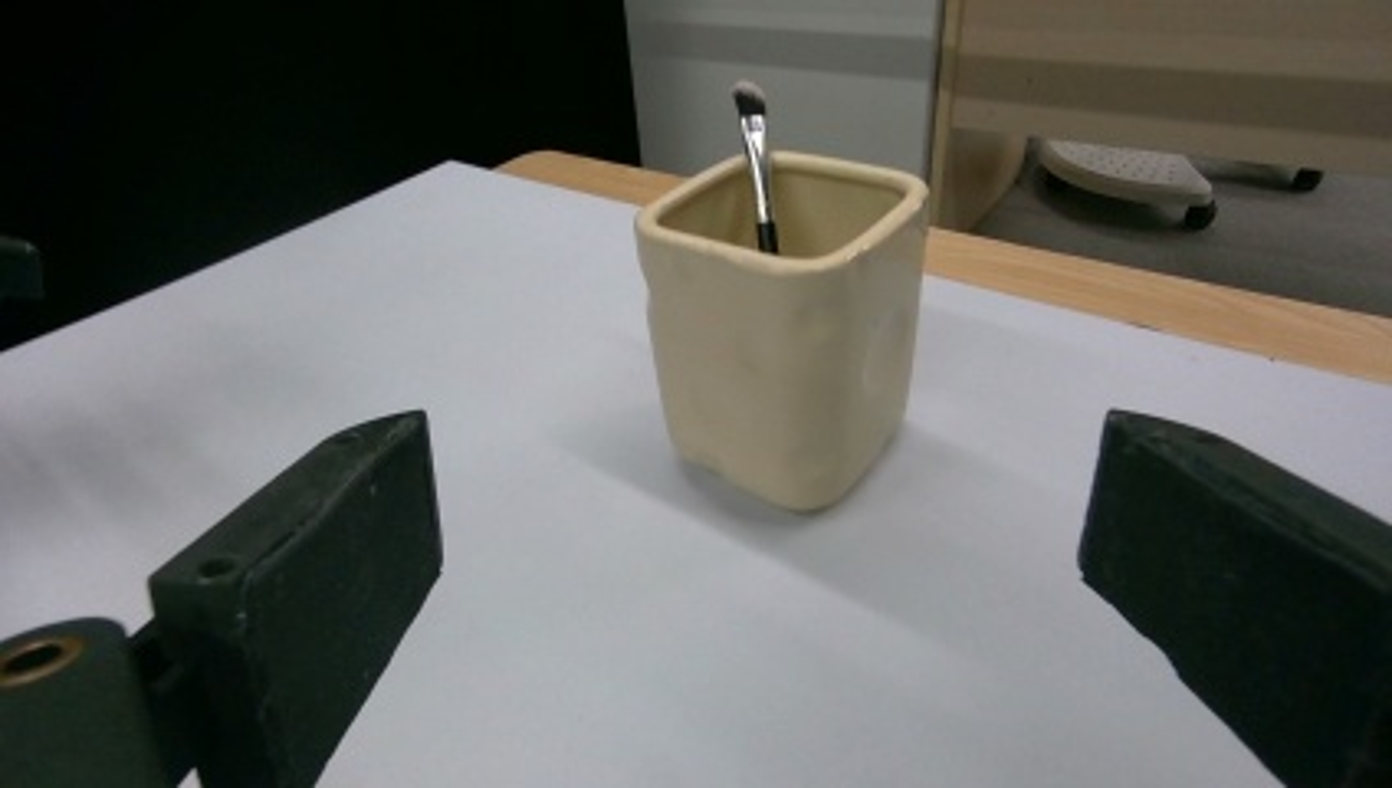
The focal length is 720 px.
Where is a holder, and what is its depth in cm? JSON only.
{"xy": [783, 339], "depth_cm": 21.3}
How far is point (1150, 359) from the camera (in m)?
0.320
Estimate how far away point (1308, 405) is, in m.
0.287
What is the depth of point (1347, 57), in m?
1.017
